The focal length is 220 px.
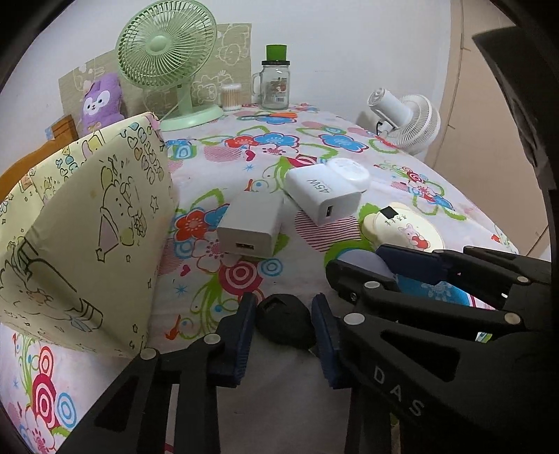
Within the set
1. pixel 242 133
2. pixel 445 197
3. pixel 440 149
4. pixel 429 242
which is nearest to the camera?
pixel 429 242

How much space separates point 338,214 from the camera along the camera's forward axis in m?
0.179

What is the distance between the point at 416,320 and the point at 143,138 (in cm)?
18.1

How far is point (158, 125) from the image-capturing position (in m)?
0.133

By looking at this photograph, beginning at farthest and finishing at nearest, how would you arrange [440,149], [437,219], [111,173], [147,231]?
1. [440,149]
2. [437,219]
3. [147,231]
4. [111,173]

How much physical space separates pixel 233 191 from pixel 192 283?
0.361 ft

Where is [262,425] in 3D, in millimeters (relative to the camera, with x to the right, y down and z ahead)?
(-10, 91, 79)

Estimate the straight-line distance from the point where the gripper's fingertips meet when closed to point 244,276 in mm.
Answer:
30

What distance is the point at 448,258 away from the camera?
9.8 cm

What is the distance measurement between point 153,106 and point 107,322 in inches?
24.94

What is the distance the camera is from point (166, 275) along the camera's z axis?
13.9 cm

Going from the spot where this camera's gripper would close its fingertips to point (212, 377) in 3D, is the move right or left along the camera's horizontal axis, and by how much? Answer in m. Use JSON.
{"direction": "left", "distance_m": 0.024}

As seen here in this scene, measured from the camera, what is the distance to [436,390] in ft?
0.104

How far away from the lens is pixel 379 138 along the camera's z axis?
14.31 inches

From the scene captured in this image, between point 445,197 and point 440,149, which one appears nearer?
point 445,197

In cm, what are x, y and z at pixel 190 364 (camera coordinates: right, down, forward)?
(-3.2, 4.3, 6.3)

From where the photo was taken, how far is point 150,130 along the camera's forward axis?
0.122m

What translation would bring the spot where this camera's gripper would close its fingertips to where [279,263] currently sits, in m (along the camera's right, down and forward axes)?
(-0.001, -0.021, 0.020)

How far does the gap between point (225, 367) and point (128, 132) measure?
13.7 centimetres

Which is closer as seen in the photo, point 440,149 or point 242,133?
point 242,133

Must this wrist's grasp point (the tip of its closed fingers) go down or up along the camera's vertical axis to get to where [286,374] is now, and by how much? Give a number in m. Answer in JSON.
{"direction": "down", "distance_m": 0.034}

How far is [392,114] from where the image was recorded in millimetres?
576

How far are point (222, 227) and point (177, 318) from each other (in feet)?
0.217

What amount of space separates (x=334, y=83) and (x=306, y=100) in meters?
0.130

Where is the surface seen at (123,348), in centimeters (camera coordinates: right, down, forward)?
(-8.1, 5.3, 7.8)

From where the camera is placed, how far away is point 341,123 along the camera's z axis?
0.410 metres

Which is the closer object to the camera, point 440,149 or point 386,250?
point 386,250
